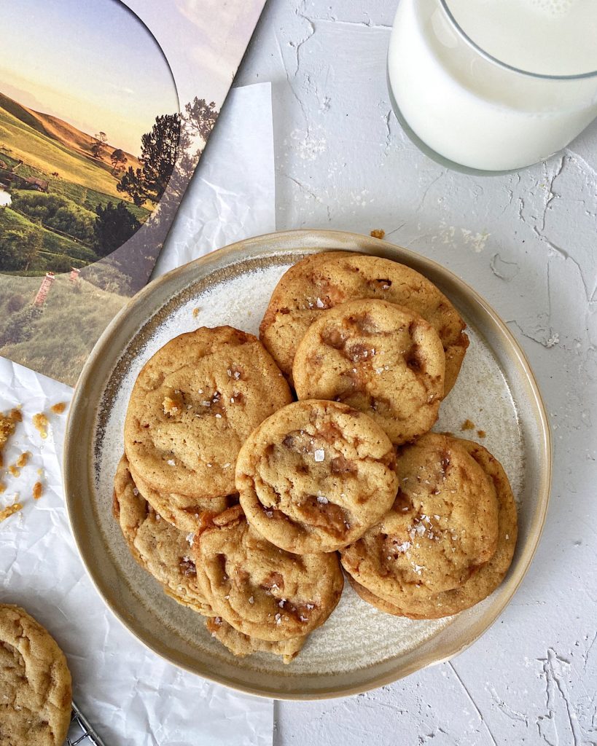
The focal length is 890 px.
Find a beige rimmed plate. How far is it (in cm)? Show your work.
Pixel: (355, 622)
Edge pixels: (71, 417), (541, 525)
Size in pixels = √((541 - 71)² + (525 - 417)²) = 482 px
Physical size ≈ 22.4 cm
Depth = focal length · physical size / size in pixels = 890 · 22.4 / 482 = 41.4 cm
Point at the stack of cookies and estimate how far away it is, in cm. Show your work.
Pixel: (313, 461)
Edge pixels: (146, 568), (466, 347)
Size in pixels = √((466 - 146)² + (568 - 347)²) = 389 px
Physical size ≈ 16.7 cm
Depth = focal length · physical size / size in pixels = 890 · 16.7 / 389 = 38.2 cm
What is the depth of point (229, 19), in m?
0.433
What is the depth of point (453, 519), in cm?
37.9
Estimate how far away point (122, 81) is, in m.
0.429
